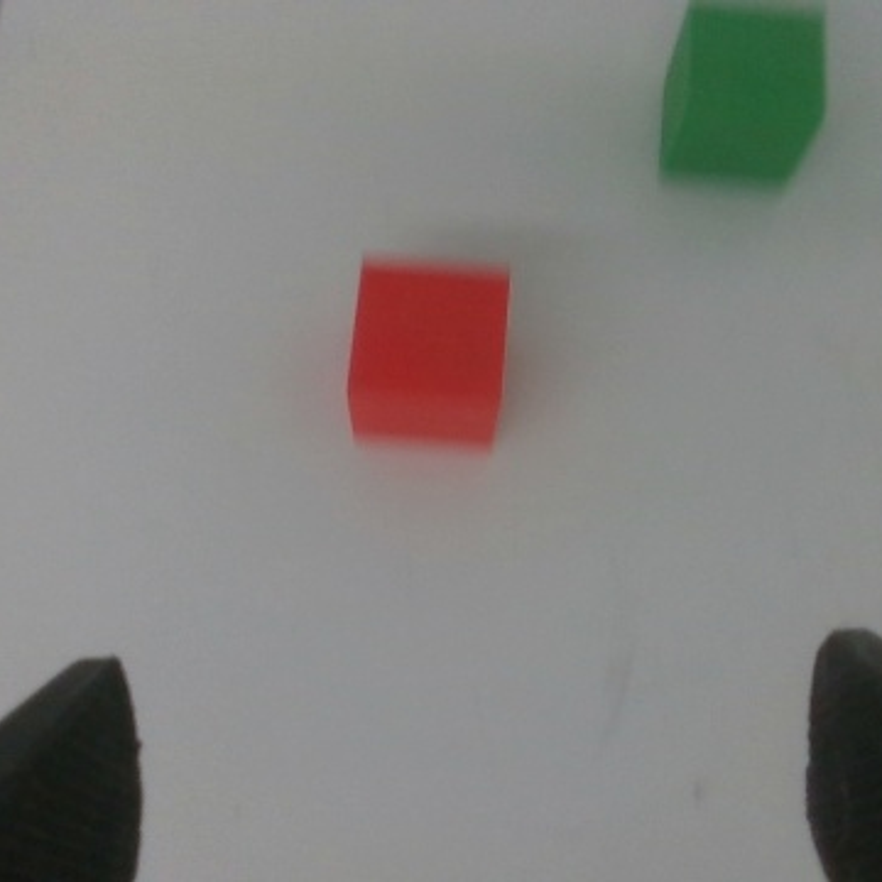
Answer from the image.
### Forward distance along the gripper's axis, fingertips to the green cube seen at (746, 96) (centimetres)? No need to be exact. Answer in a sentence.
The approach depth from the fingertips to the green cube seen at (746, 96) is about 30 centimetres.

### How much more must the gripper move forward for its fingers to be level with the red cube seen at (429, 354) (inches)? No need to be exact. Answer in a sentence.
The remaining forward travel before the fingers are even with the red cube seen at (429, 354) is 9 inches.

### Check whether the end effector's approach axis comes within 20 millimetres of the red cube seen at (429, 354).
nope

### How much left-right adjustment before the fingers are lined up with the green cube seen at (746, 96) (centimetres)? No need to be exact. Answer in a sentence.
The left/right displacement of the green cube seen at (746, 96) relative to the tool tip is 10 centimetres right.

